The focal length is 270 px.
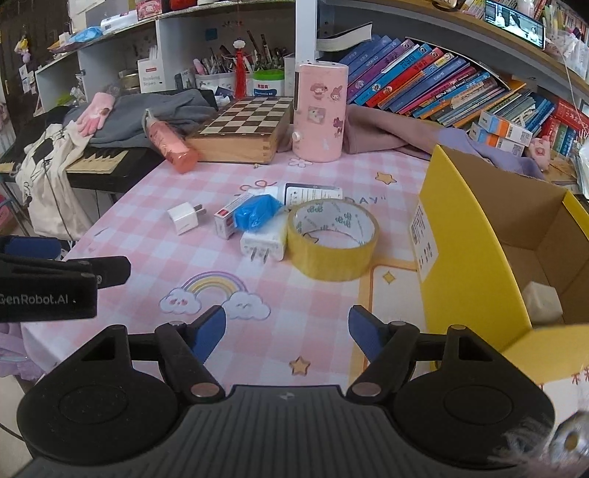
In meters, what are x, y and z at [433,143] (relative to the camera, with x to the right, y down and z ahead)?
(0.279, -0.193, 0.440)

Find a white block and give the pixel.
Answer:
(542,300)

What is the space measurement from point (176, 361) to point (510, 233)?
0.406 metres

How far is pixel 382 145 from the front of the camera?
471mm

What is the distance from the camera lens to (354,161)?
44.4cm

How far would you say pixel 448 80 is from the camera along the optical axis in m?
0.461

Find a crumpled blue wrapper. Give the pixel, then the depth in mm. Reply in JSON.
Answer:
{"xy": [256, 212], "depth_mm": 263}

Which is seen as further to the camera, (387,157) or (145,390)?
(387,157)

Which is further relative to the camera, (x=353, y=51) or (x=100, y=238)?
(x=353, y=51)

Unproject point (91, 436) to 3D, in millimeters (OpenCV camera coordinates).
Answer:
(-38, 38, 34)

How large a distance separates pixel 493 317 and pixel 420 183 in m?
0.329

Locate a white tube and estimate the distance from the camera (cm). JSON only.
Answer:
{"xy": [307, 192], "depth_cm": 31.8}

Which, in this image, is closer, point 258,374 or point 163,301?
point 258,374

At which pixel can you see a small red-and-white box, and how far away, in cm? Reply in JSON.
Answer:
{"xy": [227, 218], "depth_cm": 28.8}

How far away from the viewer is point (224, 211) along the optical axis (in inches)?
11.43

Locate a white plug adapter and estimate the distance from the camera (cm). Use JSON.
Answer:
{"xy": [264, 245], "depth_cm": 27.1}

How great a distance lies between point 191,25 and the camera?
608 millimetres

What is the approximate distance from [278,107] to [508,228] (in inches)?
18.46

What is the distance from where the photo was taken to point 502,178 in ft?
0.788

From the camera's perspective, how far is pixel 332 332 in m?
0.224

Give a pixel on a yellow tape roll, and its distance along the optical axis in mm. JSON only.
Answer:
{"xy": [332, 238], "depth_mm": 307}

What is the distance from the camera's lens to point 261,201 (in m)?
0.273

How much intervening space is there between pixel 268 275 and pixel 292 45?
716mm
